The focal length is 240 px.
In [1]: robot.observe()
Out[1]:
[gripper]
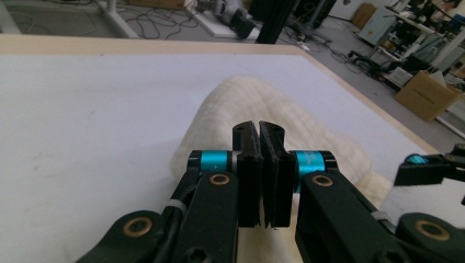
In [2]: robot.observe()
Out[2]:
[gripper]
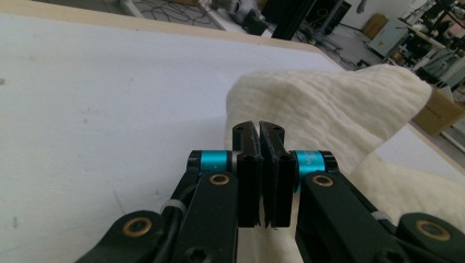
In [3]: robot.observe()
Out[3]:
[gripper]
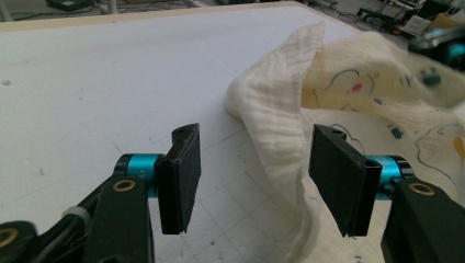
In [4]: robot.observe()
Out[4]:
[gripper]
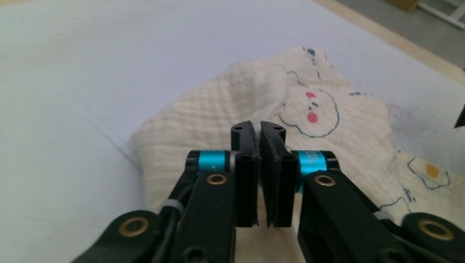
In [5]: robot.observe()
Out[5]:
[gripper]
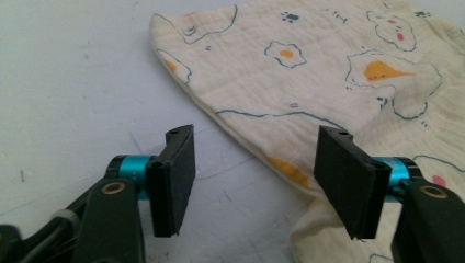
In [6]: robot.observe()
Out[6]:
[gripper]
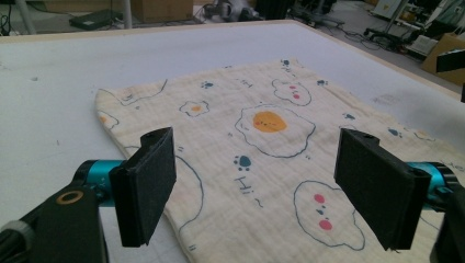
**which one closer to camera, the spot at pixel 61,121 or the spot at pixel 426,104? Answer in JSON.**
{"result": "spot at pixel 61,121"}

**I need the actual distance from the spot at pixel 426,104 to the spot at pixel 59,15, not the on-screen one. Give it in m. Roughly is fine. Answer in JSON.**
{"result_m": 2.47}

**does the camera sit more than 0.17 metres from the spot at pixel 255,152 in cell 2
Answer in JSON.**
{"result": false}

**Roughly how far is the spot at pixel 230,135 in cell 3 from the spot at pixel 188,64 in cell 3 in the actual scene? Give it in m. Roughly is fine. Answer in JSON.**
{"result_m": 0.11}

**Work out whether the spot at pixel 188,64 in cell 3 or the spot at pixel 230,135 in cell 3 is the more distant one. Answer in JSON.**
{"result": "spot at pixel 188,64 in cell 3"}

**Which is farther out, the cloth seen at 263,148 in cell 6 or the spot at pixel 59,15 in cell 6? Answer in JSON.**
{"result": "spot at pixel 59,15 in cell 6"}

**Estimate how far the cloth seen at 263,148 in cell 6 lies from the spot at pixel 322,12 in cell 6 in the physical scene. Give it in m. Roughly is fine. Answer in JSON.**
{"result_m": 3.75}

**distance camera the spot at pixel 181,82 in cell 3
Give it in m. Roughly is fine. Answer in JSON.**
{"result_m": 0.23}

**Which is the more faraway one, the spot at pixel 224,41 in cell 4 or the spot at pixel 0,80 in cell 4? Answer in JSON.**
{"result": "spot at pixel 224,41 in cell 4"}

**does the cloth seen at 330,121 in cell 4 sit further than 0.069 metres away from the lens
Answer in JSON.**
{"result": true}

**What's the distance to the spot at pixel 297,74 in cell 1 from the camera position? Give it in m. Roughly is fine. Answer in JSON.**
{"result_m": 0.43}

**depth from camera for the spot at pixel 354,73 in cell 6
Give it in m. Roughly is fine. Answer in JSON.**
{"result_m": 0.39}

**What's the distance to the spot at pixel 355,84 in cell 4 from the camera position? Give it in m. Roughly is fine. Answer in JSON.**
{"result_m": 0.23}

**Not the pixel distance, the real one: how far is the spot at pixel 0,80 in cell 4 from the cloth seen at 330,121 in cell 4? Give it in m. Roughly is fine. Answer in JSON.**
{"result_m": 0.22}

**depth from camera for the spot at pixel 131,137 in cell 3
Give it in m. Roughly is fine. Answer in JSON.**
{"result_m": 0.17}

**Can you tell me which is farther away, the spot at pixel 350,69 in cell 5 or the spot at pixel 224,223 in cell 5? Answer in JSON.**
{"result": "spot at pixel 350,69 in cell 5"}

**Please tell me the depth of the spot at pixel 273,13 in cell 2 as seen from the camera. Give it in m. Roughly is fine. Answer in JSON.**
{"result_m": 2.81}

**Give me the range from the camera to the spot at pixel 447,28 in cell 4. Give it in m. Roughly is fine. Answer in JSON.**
{"result_m": 2.31}

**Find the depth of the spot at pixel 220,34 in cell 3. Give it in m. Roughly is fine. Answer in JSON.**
{"result_m": 0.33}

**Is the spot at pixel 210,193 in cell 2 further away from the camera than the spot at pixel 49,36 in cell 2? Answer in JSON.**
{"result": false}

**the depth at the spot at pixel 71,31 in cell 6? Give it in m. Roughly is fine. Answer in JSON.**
{"result_m": 1.76}

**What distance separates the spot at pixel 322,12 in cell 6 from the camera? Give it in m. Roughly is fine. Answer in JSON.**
{"result_m": 3.33}

